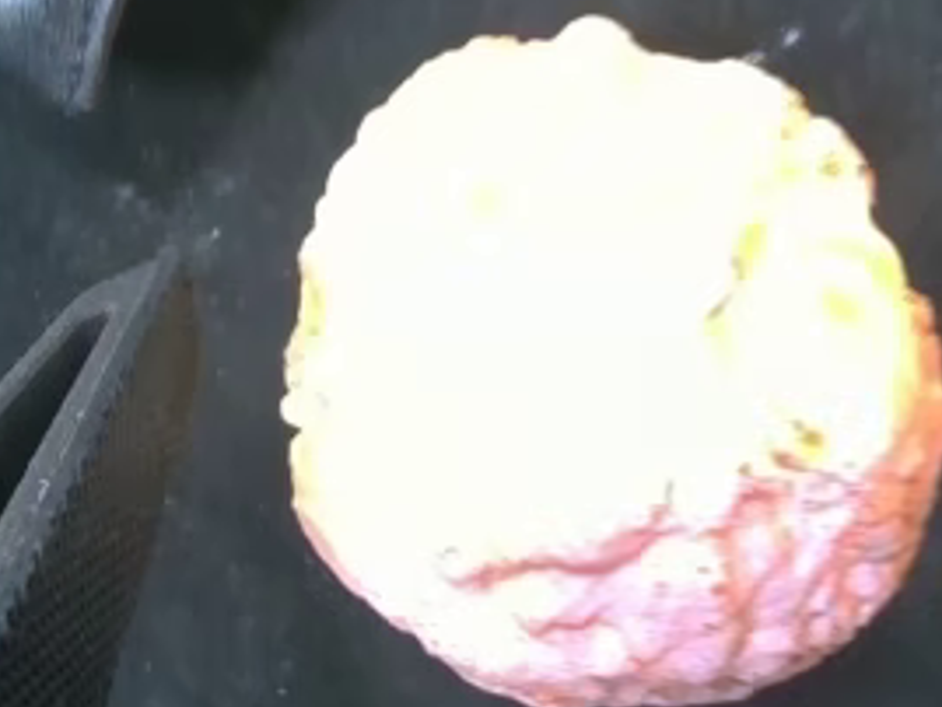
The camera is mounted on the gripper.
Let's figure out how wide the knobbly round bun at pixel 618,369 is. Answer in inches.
2.8 inches
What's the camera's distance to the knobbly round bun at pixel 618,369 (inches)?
4.1 inches
